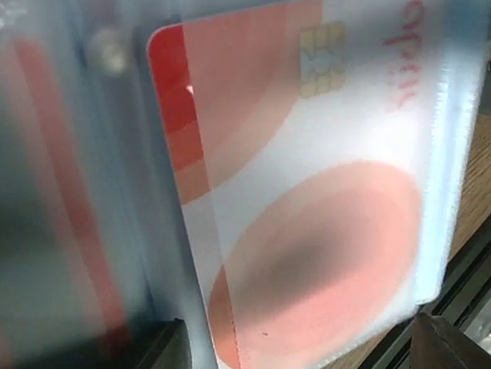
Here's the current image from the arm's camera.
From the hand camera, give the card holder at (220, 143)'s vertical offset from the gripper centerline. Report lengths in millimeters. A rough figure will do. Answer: Up: 43 mm
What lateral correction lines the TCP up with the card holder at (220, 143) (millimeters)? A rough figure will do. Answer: Left: 13 mm
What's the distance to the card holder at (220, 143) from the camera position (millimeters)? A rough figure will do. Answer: Around 76 mm
